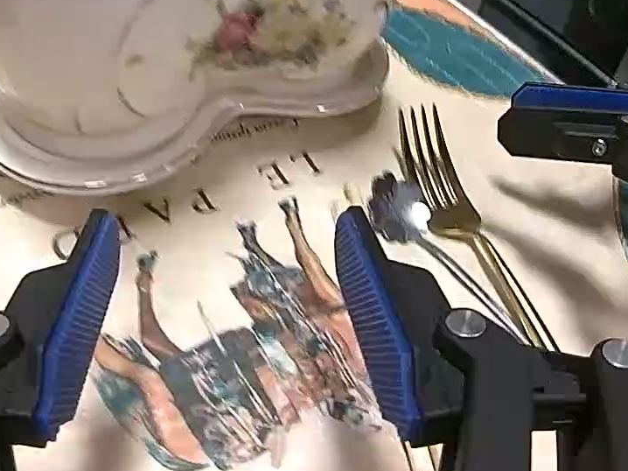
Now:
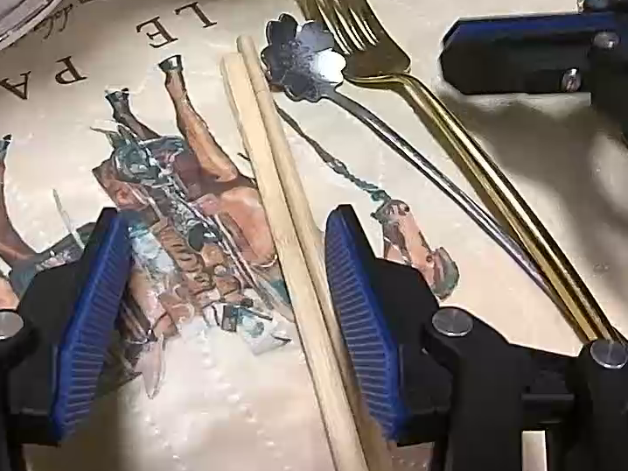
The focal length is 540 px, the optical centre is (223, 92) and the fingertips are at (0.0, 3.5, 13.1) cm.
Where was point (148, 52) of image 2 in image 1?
[268, 192]
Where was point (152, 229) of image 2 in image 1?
[278, 338]
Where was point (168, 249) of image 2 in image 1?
[292, 355]
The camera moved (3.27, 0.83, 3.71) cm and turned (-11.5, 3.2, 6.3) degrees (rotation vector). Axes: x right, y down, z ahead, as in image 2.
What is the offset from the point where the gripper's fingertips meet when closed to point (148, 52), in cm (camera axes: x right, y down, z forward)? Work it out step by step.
Match in image 1: (268, 192)
Lens distortion: small
Corrected for the turn = (268, 192) rotated by (11.5, -3.2, -6.3) degrees = (242, 79)
Parallax in x = 242 − 148 = 94 px
Pixels from centre = 242 − 223 = 19 px
Depth = (focal length × move right − pixels from centre × move ahead) ÷ parallax = (540 × 3.27 − 19 × 3.71) ÷ 94 = (1765.8 − 70.49) ÷ 94 = 1695.31 ÷ 94 = 18.0 cm
Right of the camera = (x − centre x) × depth ÷ focal length = (148 − 223) × 18.0 ÷ 540 = -2.5 cm
Down from the camera = (y − centre y) × depth ÷ focal length = (52 − 92) × 18.0 ÷ 540 = -1.3 cm
Offset = (right, down, depth) − fingertips = (-2.5, -1.3, 18.0) − (0.0, 3.5, 13.1) = (-2.5, -4.8, 4.9) cm
Between the fingers? no
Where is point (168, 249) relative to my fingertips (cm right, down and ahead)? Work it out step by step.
Match in image 1: (292, 355)
Lens distortion: too large to triangulate
Depth ≈ 12.8 cm
Right of the camera = (x − centre x) × depth ÷ focal length = (168 − 223) × 12.8 ÷ 540 = -1.3 cm
Down from the camera = (y − centre y) × depth ÷ focal length = (249 − 92) × 12.8 ÷ 540 = 3.7 cm
Offset = (right, down, depth) − fingertips = (-1.3, 3.7, 12.8) − (0.0, 3.5, 13.1) = (-1.3, 0.2, -0.3) cm
Between the fingers? yes
